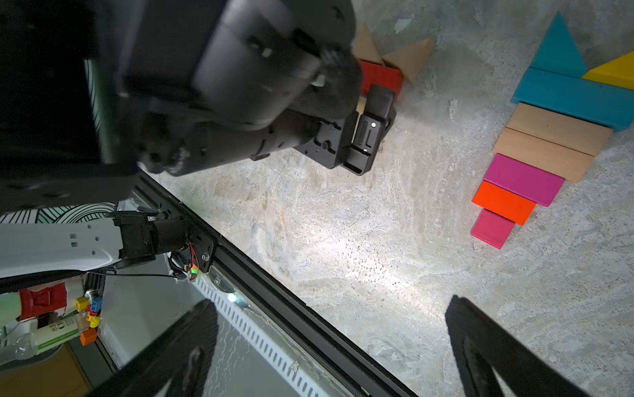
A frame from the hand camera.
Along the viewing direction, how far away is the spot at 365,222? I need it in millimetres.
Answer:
320 mm
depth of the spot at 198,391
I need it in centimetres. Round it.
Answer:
9 cm
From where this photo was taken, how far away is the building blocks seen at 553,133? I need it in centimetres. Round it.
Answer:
21 cm
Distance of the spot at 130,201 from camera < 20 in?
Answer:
no
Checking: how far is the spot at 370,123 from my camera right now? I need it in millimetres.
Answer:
213 mm
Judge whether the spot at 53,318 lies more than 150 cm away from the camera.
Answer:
no
